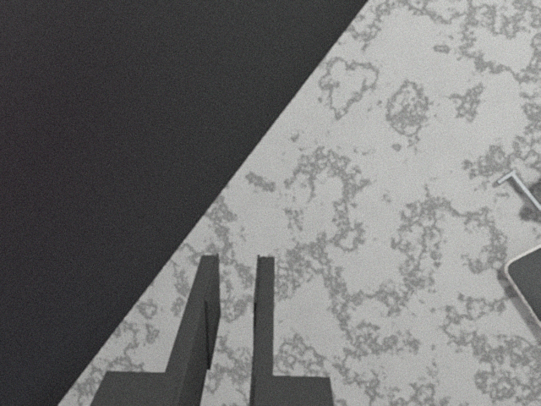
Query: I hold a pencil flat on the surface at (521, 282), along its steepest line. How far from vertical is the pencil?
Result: 90 deg.
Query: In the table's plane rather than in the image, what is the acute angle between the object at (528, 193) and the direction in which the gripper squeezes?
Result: 54 deg.
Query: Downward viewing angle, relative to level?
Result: 71 deg.
